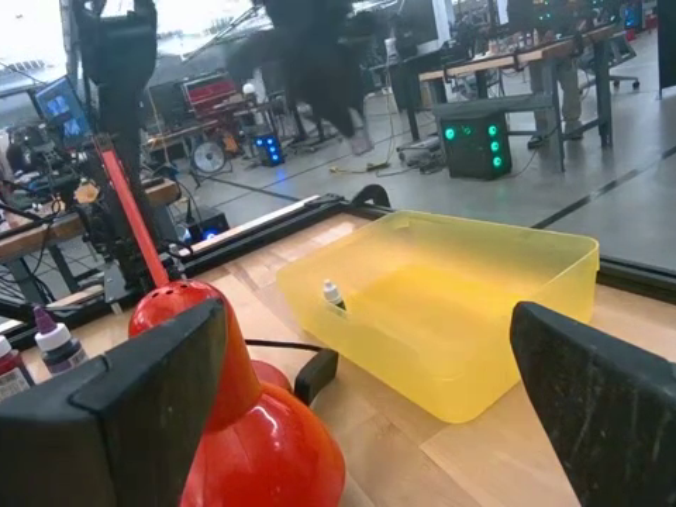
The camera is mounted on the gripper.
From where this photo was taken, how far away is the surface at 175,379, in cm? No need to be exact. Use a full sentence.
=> The distance from the camera to the surface at 175,379 is 8 cm.
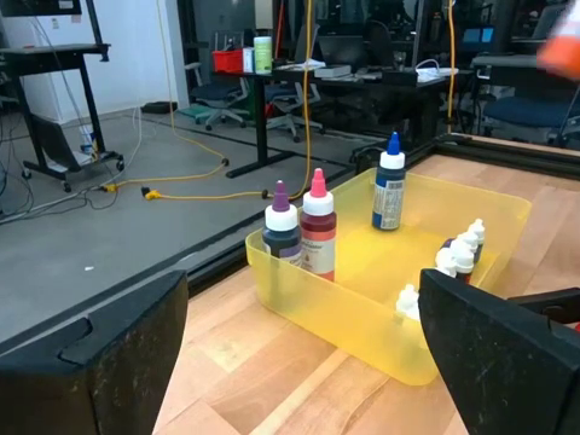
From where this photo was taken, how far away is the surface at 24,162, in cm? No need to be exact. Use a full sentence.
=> The distance from the camera to the surface at 24,162 is 310 cm.
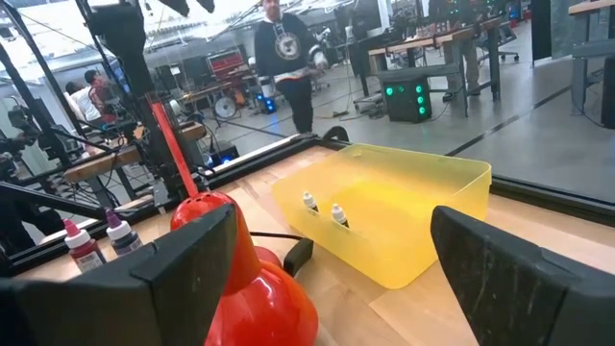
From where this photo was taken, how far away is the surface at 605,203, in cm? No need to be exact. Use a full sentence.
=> The distance from the camera to the surface at 605,203 is 32 cm.
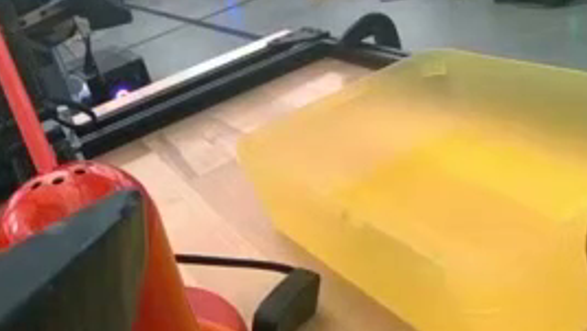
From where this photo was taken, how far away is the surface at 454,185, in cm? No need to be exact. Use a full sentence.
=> The distance from the camera to the surface at 454,185 is 49 cm.
